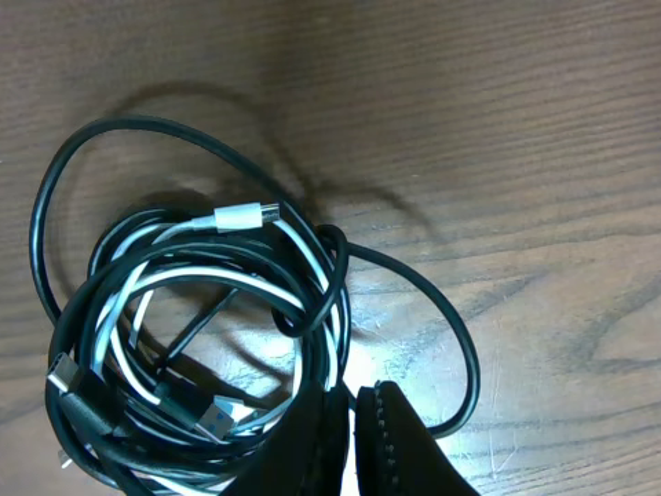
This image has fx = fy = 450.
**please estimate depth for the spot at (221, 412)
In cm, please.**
19.6 cm

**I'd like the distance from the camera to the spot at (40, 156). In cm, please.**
18.9 cm

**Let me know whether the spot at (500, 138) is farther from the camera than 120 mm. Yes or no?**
yes

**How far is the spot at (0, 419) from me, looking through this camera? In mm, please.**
202 mm

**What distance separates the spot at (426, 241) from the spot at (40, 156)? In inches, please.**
6.6 in

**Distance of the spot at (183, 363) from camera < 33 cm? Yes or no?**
yes

